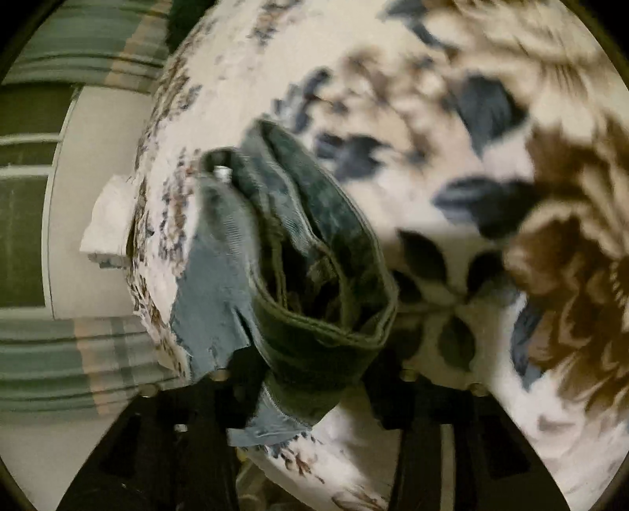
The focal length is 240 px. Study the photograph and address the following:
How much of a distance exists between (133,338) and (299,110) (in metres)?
1.553

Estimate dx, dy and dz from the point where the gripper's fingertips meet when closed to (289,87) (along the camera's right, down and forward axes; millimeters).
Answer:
(-19, -188, 36)

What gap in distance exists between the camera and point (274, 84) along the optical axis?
7.00 inches

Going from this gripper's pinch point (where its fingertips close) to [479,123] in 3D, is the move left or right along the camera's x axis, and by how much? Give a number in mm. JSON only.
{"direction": "right", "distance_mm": 82}

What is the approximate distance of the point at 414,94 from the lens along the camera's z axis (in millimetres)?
102

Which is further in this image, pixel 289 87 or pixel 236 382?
pixel 289 87

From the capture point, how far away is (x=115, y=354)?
1.035 metres

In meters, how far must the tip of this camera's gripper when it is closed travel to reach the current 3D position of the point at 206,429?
0.084

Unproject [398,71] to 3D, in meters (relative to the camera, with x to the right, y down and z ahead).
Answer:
(0.054, -0.118, 0.106)

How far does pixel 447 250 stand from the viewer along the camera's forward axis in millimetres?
101

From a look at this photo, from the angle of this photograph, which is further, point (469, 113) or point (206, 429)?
point (469, 113)

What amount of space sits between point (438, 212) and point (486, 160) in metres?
0.038

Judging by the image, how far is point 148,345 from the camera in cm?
120.3

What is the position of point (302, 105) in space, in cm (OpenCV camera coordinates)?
(-0.6, -12.2, 15.7)

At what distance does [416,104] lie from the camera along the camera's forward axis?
103 mm

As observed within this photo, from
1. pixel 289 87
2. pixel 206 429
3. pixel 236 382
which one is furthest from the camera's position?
pixel 289 87

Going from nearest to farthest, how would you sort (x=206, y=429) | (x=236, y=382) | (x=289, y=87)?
(x=206, y=429) < (x=236, y=382) < (x=289, y=87)

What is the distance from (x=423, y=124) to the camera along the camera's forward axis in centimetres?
10.2

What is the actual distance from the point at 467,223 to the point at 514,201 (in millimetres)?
27

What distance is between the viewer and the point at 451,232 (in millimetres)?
99

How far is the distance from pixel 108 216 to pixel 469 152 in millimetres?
1003

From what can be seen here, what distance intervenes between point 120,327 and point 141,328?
144mm

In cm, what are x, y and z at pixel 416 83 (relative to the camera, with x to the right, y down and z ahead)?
(6.1, -10.4, 10.0)

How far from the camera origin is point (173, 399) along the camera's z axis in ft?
0.216

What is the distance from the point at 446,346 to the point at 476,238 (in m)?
0.054

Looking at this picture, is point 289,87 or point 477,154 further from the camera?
point 289,87

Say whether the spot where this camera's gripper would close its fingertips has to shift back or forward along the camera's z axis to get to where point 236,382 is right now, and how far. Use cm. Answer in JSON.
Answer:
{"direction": "back", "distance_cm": 5.3}
